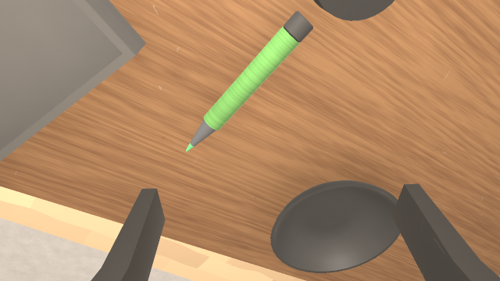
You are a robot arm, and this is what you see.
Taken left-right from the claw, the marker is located six millimetres left.
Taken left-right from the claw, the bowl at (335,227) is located seventy-nine millimetres right.
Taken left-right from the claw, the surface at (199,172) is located fifty-two millimetres left.
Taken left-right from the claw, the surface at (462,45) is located one hundred forty-one millimetres right.
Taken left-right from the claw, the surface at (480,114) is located one hundred eighty millimetres right.
